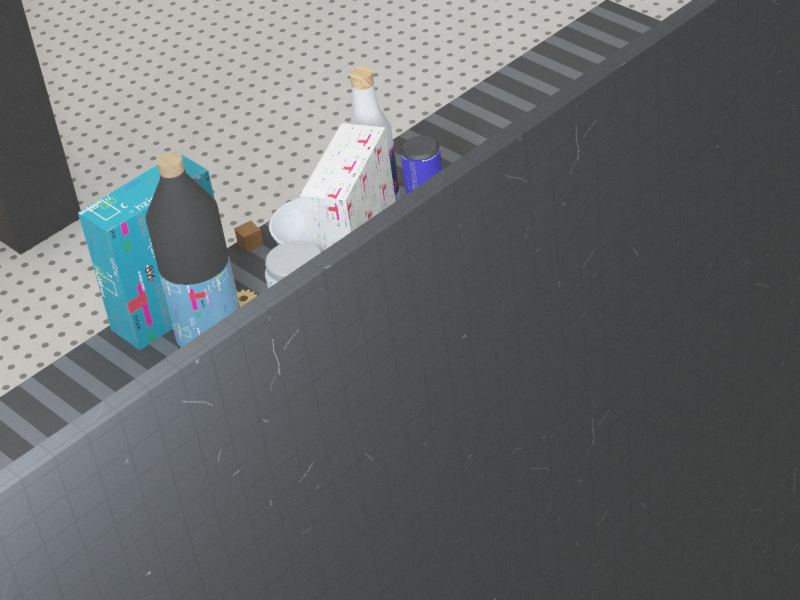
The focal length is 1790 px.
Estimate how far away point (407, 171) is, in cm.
238.1
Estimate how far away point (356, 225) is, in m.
2.233
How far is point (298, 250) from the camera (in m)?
2.221
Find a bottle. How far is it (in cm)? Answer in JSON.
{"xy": [189, 251], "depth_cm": 213.8}
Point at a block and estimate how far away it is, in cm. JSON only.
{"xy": [248, 236], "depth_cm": 244.6}
